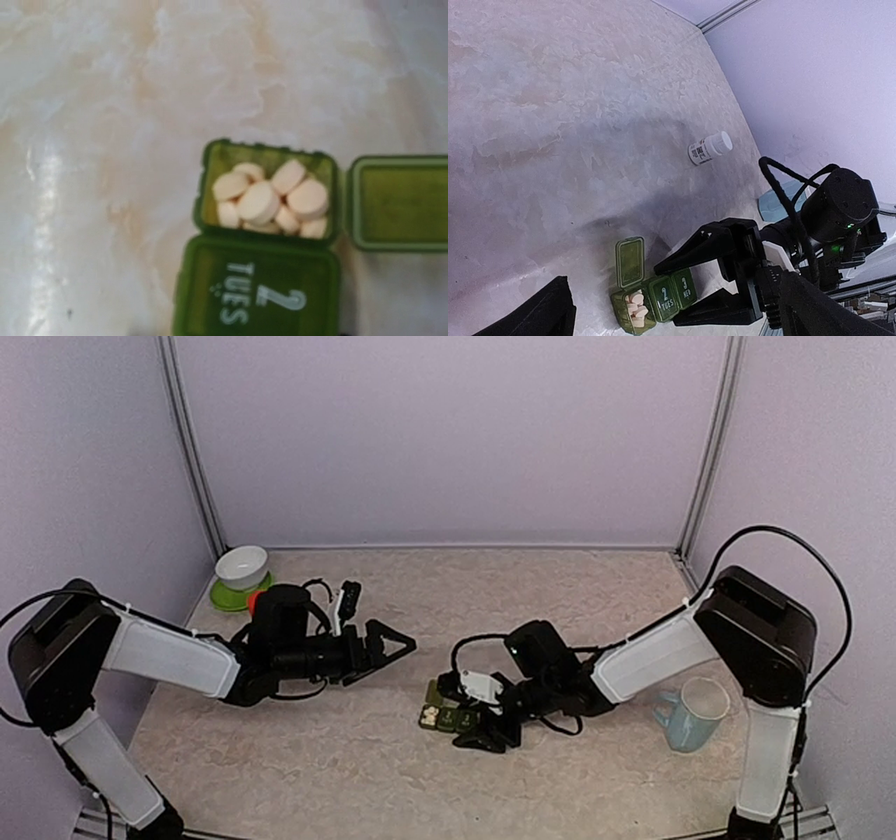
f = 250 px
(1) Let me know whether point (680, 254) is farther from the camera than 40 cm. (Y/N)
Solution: N.
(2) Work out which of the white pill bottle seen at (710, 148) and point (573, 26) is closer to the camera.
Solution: Point (573, 26).
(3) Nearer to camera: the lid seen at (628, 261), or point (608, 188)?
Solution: The lid seen at (628, 261).
